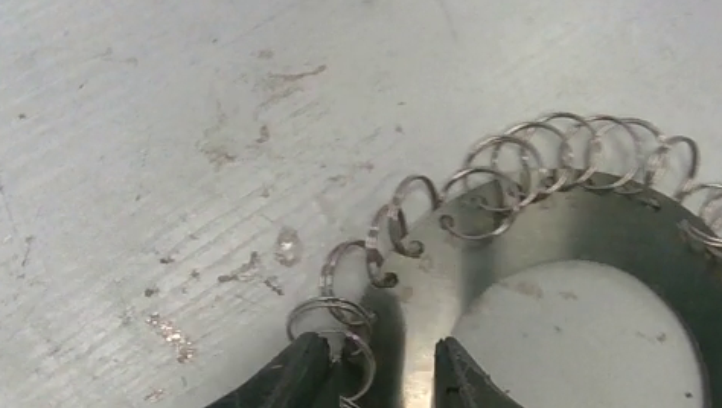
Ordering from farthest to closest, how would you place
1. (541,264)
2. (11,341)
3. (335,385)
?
(541,264), (11,341), (335,385)

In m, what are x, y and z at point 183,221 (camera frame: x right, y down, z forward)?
(-0.048, 0.005, 0.182)

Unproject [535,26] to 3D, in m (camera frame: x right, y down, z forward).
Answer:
(0.054, -0.054, 0.204)

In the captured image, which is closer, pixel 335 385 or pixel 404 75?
pixel 335 385

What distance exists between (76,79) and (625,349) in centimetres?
17.3

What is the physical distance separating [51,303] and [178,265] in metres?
0.033

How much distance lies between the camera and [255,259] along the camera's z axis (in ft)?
0.597

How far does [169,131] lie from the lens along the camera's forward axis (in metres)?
0.186

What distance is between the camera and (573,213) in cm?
19.5

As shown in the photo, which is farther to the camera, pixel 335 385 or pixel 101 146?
pixel 101 146

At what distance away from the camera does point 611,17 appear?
8.20 inches

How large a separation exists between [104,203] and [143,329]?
35mm

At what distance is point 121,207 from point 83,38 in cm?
4.7

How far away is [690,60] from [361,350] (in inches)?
5.49

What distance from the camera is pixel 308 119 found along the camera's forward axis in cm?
19.1

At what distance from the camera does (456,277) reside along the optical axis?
0.615ft

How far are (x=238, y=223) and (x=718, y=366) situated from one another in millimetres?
150

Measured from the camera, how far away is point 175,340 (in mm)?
176

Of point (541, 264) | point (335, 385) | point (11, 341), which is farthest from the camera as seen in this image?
point (541, 264)

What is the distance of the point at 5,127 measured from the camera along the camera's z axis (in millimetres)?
181

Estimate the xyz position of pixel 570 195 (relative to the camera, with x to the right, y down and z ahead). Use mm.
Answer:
(63, -2, 196)

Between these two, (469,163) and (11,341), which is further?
(469,163)

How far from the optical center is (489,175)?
19.4cm
